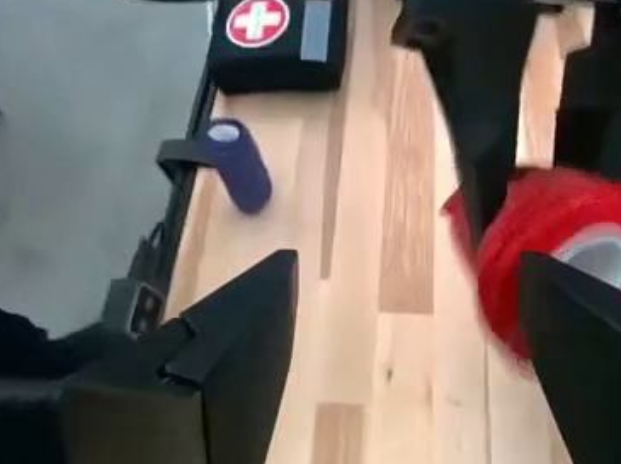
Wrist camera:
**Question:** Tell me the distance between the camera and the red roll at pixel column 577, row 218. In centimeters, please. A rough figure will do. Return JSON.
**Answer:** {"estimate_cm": 13}

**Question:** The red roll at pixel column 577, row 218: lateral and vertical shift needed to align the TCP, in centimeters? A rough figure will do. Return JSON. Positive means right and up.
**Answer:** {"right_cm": 4, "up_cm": 0}

